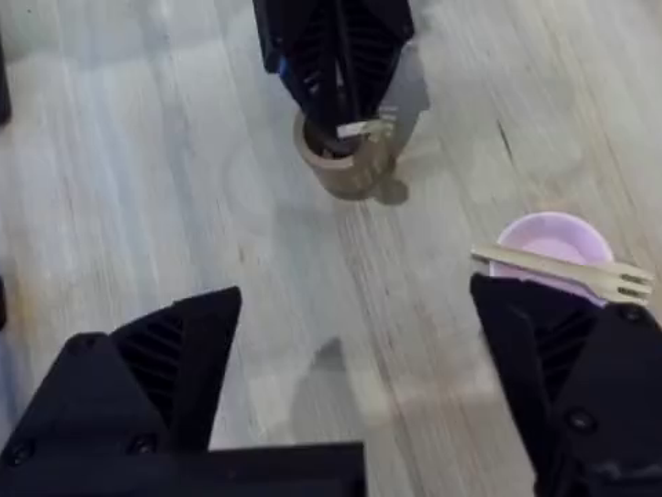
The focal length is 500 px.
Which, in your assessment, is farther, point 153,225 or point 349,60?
point 153,225

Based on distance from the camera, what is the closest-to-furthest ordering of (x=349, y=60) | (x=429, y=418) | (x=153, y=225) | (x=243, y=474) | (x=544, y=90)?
(x=243, y=474), (x=349, y=60), (x=429, y=418), (x=544, y=90), (x=153, y=225)

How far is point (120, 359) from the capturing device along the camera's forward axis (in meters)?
0.13

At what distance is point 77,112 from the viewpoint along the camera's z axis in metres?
0.42

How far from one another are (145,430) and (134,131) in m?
0.35

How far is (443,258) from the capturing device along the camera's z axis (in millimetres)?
350

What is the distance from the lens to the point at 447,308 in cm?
34.4

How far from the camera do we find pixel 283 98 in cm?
39.3

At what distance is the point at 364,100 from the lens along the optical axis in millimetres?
293

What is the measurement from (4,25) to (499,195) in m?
0.45

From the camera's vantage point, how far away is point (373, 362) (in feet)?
1.14

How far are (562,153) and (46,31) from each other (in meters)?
0.44

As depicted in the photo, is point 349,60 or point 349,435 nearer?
point 349,60

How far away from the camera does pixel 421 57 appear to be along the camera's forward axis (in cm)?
37.9

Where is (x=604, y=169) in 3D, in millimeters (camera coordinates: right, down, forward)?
(189, -55, 340)

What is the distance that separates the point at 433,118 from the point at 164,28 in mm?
238

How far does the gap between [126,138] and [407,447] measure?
318 millimetres

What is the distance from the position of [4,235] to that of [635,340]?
0.45 meters

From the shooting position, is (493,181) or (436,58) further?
(436,58)

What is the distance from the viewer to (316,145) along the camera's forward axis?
0.33 m

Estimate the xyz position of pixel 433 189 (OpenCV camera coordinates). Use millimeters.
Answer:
(74, -42, 360)

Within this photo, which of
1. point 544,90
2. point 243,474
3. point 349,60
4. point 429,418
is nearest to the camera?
point 243,474

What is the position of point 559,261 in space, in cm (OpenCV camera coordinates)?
(14.8, 0.8, 32.1)
